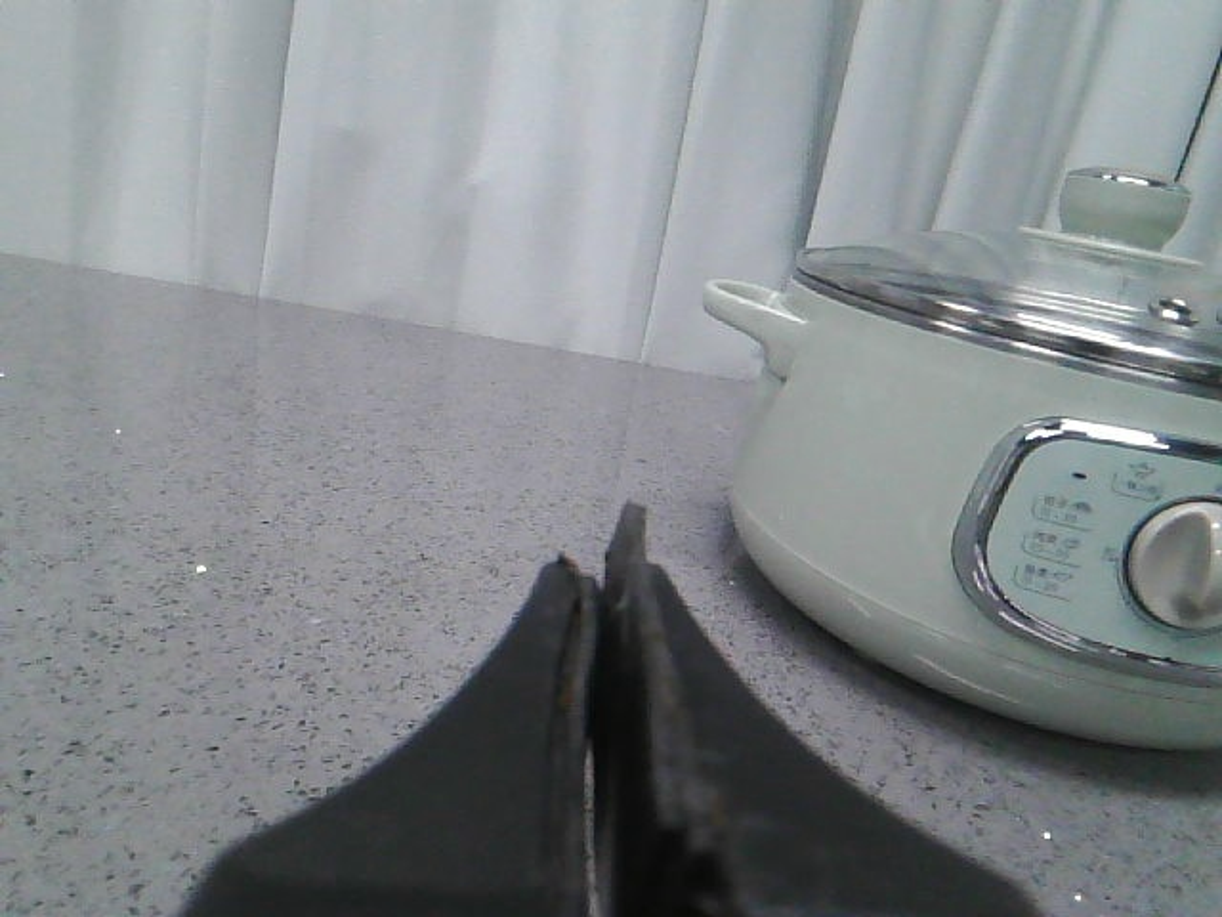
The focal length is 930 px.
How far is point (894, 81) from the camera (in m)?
0.719
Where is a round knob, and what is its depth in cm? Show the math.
Position in the image: (1127, 207)
Edge pixels: (1116, 241), (1130, 172)
Size in pixels = √((1130 − 1116)² + (241 − 172)²) = 70 px
Real size ≈ 2.6 cm
Depth = focal length × real size ÷ size in pixels = 930 × 2.6 ÷ 70 = 34.5 cm
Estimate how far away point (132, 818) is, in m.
0.224
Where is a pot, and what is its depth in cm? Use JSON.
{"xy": [995, 516], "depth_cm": 29.4}
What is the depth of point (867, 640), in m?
0.336
